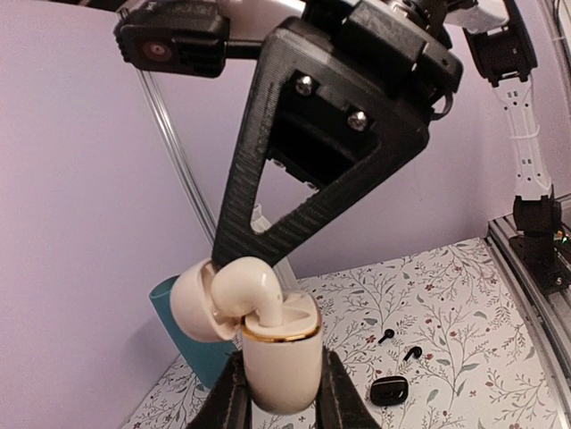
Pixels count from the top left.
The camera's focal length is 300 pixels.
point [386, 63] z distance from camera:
8.8 centimeters
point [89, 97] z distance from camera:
59.1 centimeters
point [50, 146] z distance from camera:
48.3 centimeters
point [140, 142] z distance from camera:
72.2 centimeters
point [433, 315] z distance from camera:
46.0 centimeters
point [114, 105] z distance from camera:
66.2 centimeters
